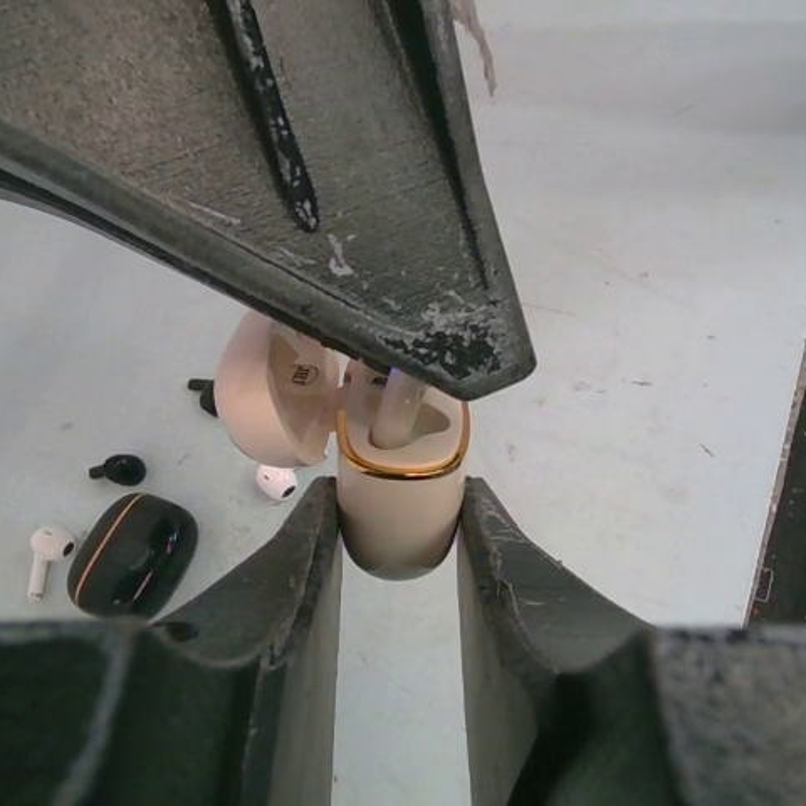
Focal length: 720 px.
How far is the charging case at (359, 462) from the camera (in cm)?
12.0
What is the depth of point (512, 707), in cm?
6.9
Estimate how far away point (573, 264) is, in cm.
34.3
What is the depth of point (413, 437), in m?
0.118
